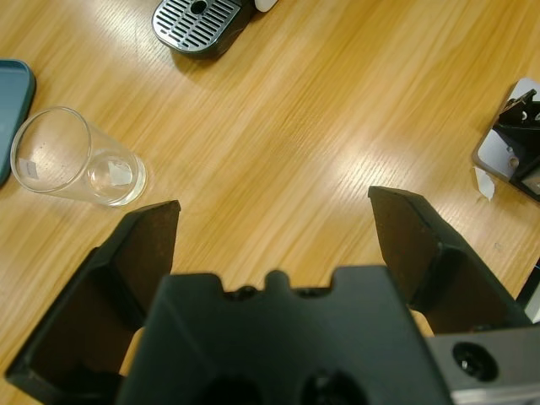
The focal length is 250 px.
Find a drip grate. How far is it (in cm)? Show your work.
Location: (196, 20)
Opposite edges: (153, 26), (227, 26)
Size in the image = 227 − 153 = 74 px
Real size ≈ 8.2 cm
Distance from the camera = focal length × real size / size in the image = 250 × 8.2 / 74 = 27.7 cm
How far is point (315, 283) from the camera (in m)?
0.254
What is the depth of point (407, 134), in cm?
26.3
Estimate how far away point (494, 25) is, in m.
0.270
